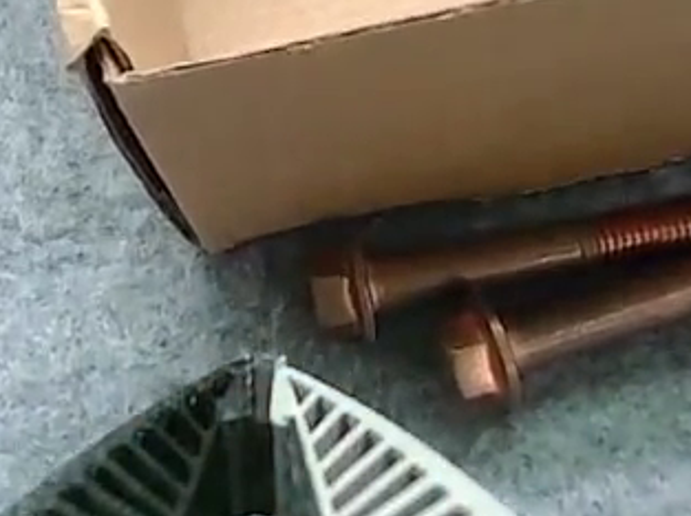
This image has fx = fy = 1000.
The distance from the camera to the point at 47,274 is 16cm.
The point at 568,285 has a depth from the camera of 16cm.
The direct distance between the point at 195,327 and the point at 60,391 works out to 2cm.
